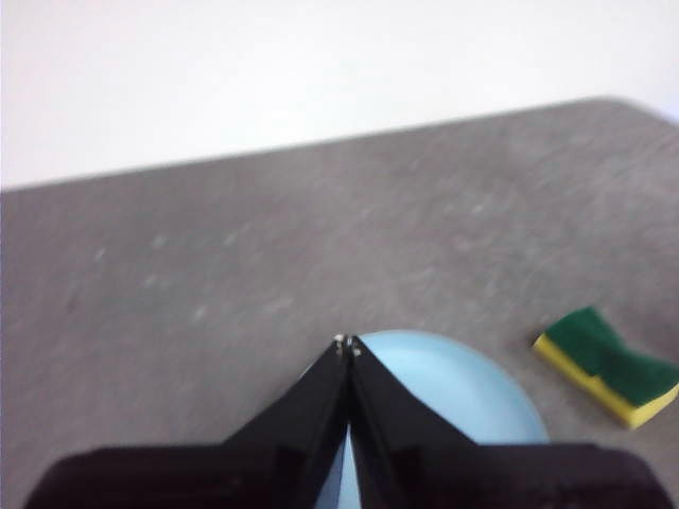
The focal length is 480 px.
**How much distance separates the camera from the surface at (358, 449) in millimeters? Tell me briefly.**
The surface at (358, 449) sits 107 millimeters from the camera.

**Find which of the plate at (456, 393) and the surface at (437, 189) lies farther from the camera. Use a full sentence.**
Between the plate at (456, 393) and the surface at (437, 189), the greater distance from the camera belongs to the surface at (437, 189).

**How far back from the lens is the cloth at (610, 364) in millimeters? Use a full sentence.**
The camera is separated from the cloth at (610, 364) by 425 millimeters.

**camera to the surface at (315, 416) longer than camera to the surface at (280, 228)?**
no

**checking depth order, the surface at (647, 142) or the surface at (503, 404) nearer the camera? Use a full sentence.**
Of the surface at (647, 142) and the surface at (503, 404), nearest the camera position is the surface at (503, 404).

